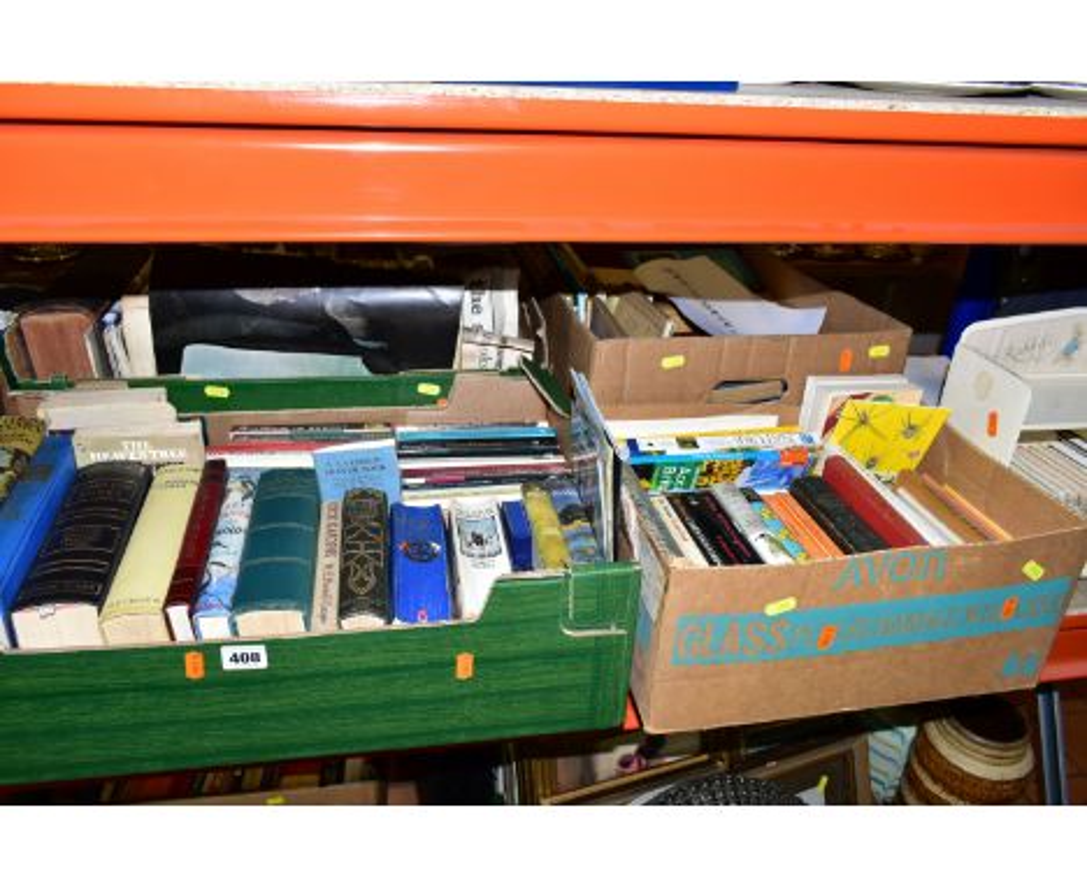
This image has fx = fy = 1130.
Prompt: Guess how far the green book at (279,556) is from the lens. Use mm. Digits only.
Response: 1040

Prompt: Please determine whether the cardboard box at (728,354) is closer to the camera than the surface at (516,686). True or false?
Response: false

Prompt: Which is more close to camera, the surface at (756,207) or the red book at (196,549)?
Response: surface at (756,207)

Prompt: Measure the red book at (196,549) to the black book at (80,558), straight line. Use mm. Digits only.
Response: 99

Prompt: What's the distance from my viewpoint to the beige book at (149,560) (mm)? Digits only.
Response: 1019

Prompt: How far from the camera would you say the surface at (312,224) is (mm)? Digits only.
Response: 804

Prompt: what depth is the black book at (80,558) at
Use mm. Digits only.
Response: 1000

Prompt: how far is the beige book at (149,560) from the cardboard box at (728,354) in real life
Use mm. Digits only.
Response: 608

